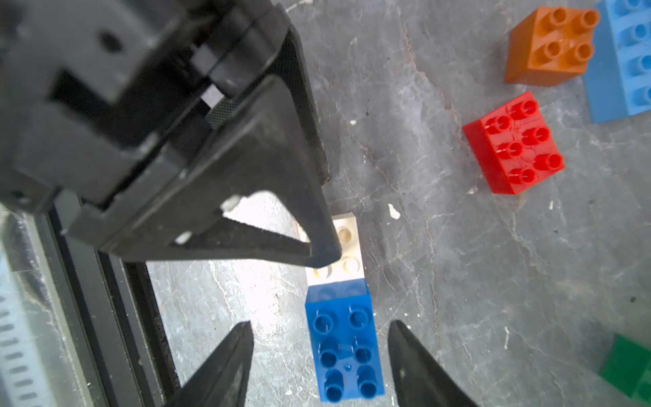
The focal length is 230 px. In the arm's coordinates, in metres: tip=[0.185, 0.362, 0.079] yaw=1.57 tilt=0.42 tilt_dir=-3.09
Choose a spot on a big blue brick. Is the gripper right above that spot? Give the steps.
Big blue brick: at (337, 303)
Going straight down, the gripper lands at: (321, 318)
Gap right in the image ≈ 0.008 m
Gap up in the image ≈ 0.006 m
Image right, in the arm's axes = (cos(yaw), sin(yaw)) = (cos(1.57), sin(1.57)) = (0.001, 1.000)
Image up, in the arm's axes = (-sin(yaw), cos(yaw)) = (-1.000, 0.001)
Move = gap right × image right + gap up × image up = 0.008 × (0.001, 1.000) + 0.006 × (-1.000, 0.001) = (-0.006, 0.008) m
Target = tip + move = (0.185, 0.362) + (-0.006, 0.008) = (0.179, 0.370) m
Distance to move = √((-0.006)² + 0.008²) = 0.010 m
Lined up (within 0.02 m)? 0.010 < 0.02, so yes
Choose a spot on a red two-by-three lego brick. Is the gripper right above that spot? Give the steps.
Red two-by-three lego brick: at (512, 141)
Going straight down, the gripper lands at: (321, 318)
Gap right in the image ≈ 0.109 m
Gap up in the image ≈ 0.082 m
Image right, in the arm's axes = (cos(yaw), sin(yaw)) = (cos(1.57), sin(1.57)) = (0.001, 1.000)
Image up, in the arm's axes = (-sin(yaw), cos(yaw)) = (-1.000, 0.001)
Move = gap right × image right + gap up × image up = 0.109 × (0.001, 1.000) + 0.082 × (-1.000, 0.001) = (-0.082, 0.109) m
Target = tip + move = (0.185, 0.362) + (-0.082, 0.109) = (0.103, 0.471) m
Distance to move = √((-0.082)² + 0.109²) = 0.136 m
Lined up (within 0.02 m)? 0.136 ≥ 0.02, so no
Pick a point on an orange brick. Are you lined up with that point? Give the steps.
Orange brick: at (550, 44)
Going straight down, the gripper lands at: (321, 318)
Gap right in the image ≈ 0.127 m
Gap up in the image ≈ 0.132 m
Image right, in the arm's axes = (cos(yaw), sin(yaw)) = (cos(1.57), sin(1.57)) = (0.001, 1.000)
Image up, in the arm's axes = (-sin(yaw), cos(yaw)) = (-1.000, 0.001)
Move = gap right × image right + gap up × image up = 0.127 × (0.001, 1.000) + 0.132 × (-1.000, 0.001) = (-0.132, 0.127) m
Target = tip + move = (0.185, 0.362) + (-0.132, 0.127) = (0.053, 0.489) m
Distance to move = √((-0.132)² + 0.127²) = 0.183 m
Lined up (within 0.02 m)? 0.183 ≥ 0.02, so no
